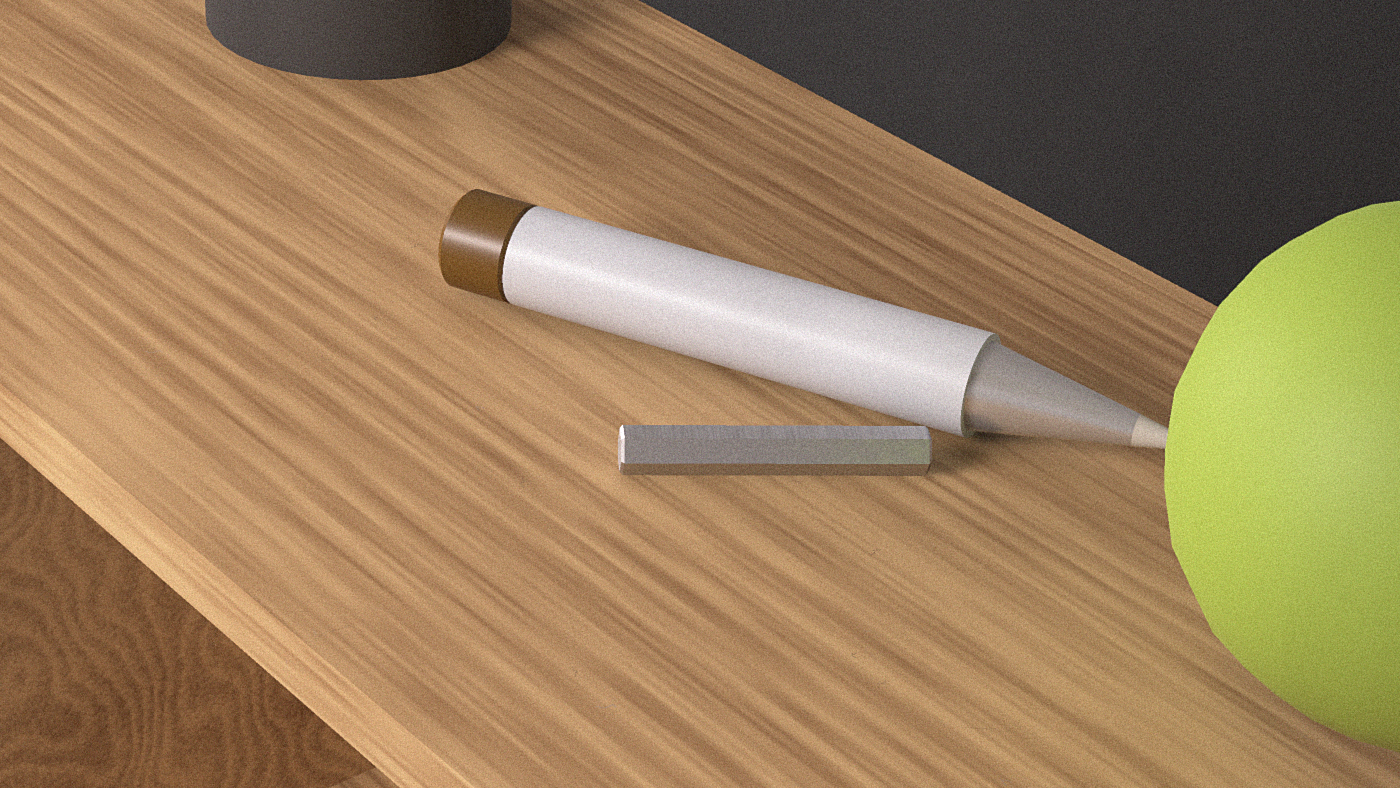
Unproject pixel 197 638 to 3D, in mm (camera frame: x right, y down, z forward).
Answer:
(-120, 59, 699)

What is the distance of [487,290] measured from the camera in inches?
18.63

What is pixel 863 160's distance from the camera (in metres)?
0.534

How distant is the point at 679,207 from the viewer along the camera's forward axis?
1.682 feet

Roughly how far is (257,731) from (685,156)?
0.257 metres

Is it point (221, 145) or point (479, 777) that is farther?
point (221, 145)

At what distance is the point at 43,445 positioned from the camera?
44.1cm

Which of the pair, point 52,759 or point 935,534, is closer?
point 935,534

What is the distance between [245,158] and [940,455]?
14.8 centimetres

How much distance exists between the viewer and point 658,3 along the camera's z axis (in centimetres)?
111.4

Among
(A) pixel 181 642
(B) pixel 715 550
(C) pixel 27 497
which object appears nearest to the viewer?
(B) pixel 715 550

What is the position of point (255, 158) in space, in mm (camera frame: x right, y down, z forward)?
(-79, -42, 519)

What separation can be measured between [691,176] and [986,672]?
153 millimetres

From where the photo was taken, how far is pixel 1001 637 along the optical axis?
1.327 ft

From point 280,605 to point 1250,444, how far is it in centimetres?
13.4

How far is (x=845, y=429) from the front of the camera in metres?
0.438

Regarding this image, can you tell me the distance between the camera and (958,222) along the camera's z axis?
1.687 feet
